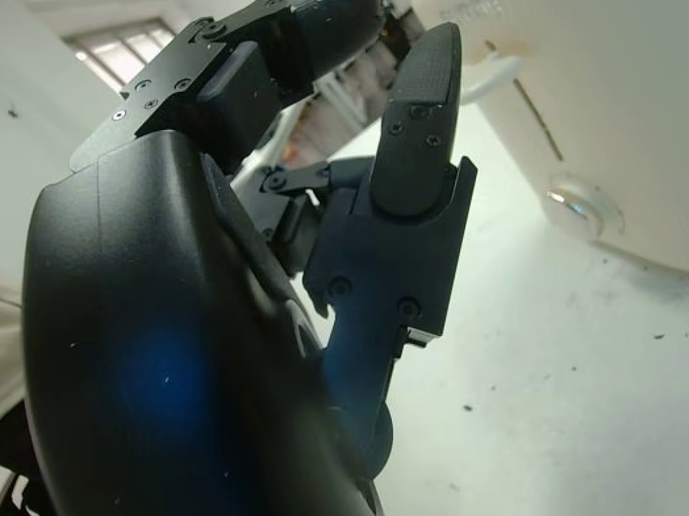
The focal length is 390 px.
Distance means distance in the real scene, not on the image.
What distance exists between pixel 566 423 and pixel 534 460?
1.9cm

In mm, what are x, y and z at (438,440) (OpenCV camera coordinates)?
(45, 88, 196)

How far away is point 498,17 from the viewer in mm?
128

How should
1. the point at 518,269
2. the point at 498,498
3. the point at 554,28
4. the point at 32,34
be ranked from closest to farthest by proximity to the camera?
1. the point at 554,28
2. the point at 498,498
3. the point at 518,269
4. the point at 32,34

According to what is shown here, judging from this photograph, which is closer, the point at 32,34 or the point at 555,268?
the point at 555,268

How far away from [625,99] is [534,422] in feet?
0.418

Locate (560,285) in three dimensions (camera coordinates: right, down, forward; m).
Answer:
(0.111, 0.014, 0.208)

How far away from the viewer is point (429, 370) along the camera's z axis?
23.1 cm

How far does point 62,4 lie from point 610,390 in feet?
12.605

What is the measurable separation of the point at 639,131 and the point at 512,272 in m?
0.123

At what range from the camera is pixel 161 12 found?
361.6 centimetres

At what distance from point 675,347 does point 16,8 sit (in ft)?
11.055

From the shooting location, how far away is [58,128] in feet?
7.298

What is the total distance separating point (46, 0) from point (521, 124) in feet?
12.161

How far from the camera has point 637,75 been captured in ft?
0.363

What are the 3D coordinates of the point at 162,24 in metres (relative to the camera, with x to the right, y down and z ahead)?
(-1.804, -2.318, 3.649)

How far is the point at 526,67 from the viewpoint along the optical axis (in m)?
0.136

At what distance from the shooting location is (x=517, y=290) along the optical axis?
0.226 metres

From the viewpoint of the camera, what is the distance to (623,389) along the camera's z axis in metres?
0.156

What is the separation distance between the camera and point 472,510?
0.537 ft

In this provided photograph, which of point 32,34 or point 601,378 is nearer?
point 601,378

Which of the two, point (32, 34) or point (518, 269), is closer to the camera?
point (518, 269)

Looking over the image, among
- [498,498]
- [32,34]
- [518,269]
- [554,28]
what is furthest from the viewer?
[32,34]
